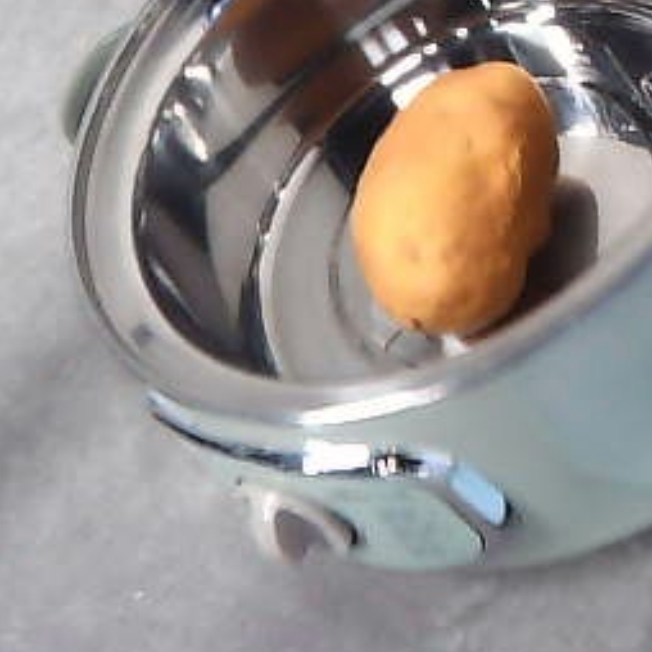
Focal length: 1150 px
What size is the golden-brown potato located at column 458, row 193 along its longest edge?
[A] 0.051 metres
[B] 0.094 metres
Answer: B
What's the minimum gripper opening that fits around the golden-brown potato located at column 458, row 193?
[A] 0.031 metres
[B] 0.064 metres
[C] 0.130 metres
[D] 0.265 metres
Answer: B
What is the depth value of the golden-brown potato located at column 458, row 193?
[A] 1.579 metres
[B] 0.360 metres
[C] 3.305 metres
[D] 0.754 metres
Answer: B
